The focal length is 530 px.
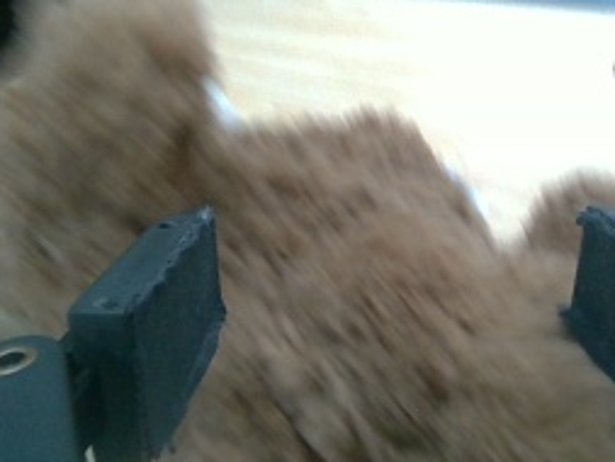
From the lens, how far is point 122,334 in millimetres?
70

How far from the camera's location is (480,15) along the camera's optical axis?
1.408 ft

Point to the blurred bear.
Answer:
(324,271)

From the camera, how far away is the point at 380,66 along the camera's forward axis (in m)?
0.403

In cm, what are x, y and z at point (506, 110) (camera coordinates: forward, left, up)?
(32.9, -12.9, 7.8)

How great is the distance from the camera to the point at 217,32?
0.524 m

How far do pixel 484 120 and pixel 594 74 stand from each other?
88 mm

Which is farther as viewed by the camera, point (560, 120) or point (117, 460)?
point (560, 120)

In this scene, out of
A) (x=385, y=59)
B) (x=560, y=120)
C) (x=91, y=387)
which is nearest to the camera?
(x=91, y=387)

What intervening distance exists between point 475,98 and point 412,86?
4.9 centimetres

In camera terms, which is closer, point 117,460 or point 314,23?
point 117,460

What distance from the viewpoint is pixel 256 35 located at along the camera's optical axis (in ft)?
1.630

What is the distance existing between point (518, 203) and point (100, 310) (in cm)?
24.4

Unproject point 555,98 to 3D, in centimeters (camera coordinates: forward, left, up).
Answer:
(32.6, -16.1, 8.6)

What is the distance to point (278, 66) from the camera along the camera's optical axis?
17.31 inches

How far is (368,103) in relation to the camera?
1.209ft

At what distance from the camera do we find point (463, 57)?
0.386 metres

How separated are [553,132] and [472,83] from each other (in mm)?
77
